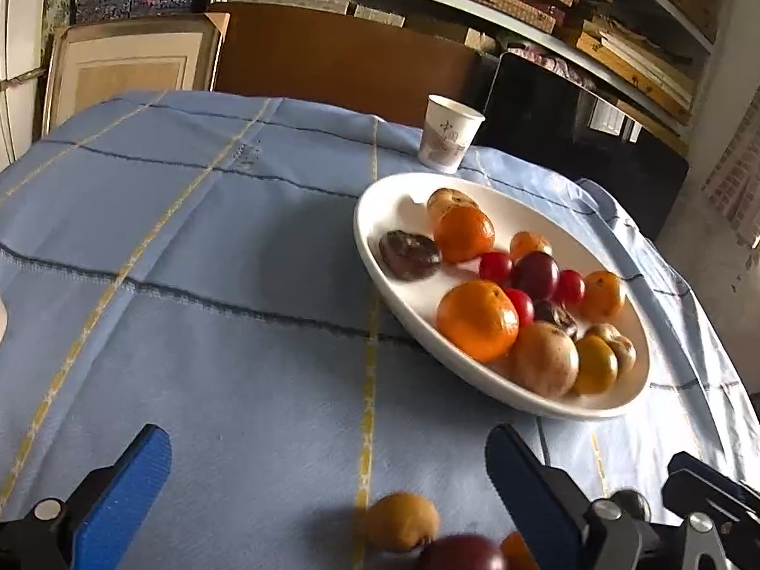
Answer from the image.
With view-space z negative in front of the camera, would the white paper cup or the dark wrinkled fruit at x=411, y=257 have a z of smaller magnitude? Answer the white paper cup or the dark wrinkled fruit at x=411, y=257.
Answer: The dark wrinkled fruit.
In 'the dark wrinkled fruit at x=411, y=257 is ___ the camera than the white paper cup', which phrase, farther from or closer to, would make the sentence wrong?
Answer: Farther from.
